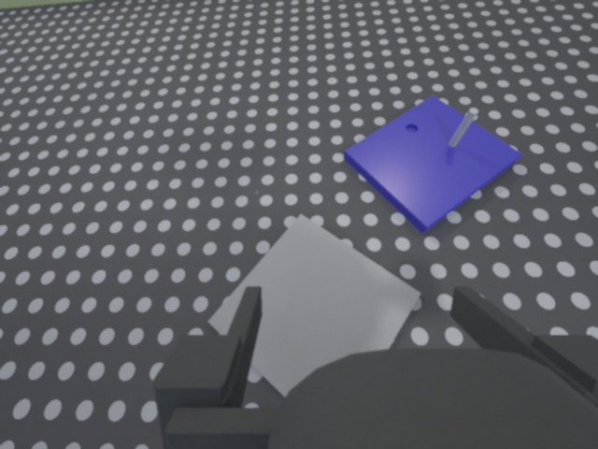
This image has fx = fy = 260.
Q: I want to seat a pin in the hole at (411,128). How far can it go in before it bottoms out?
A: 0.3 cm.
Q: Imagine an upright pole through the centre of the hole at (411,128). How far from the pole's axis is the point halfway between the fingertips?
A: 14.0 cm.
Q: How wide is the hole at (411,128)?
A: 0.9 cm.
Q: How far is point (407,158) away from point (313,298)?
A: 11.6 cm.
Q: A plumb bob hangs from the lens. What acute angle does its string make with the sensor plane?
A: 64 degrees.
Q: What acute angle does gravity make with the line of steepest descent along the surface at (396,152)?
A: 90 degrees.
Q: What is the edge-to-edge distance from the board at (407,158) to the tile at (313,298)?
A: 3.6 cm.
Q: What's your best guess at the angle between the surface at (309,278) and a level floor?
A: 0 degrees.
